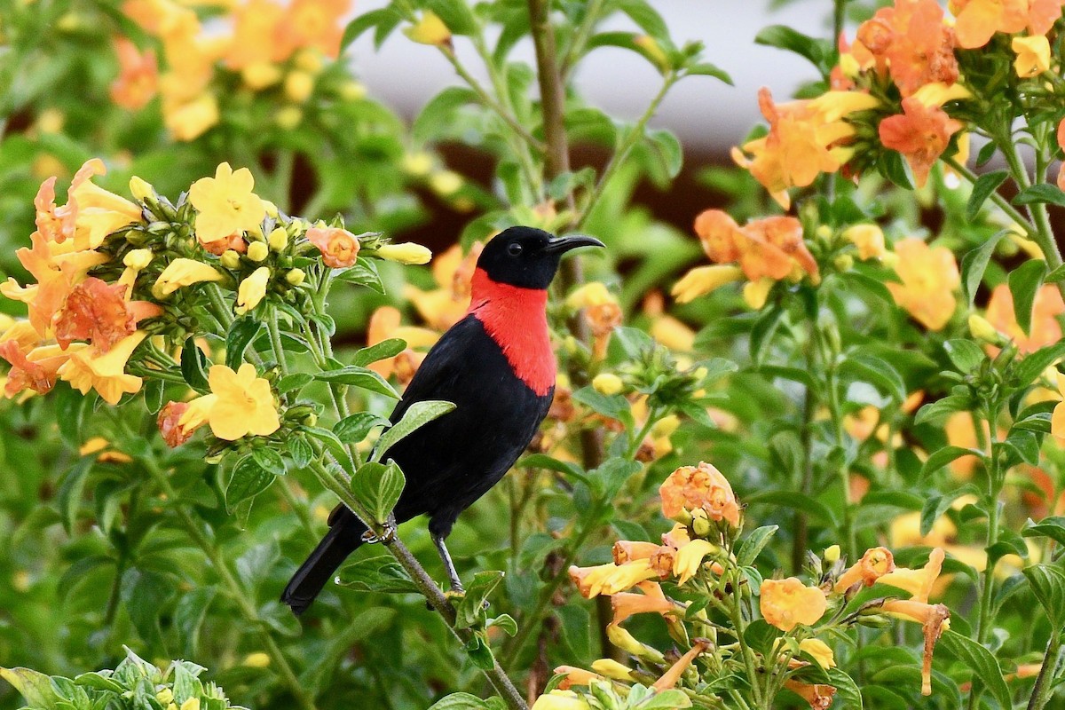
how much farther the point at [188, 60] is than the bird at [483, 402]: 10 inches.
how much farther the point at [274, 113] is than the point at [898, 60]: 13 inches.
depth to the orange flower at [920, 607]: 20 inches.
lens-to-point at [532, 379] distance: 23 inches.
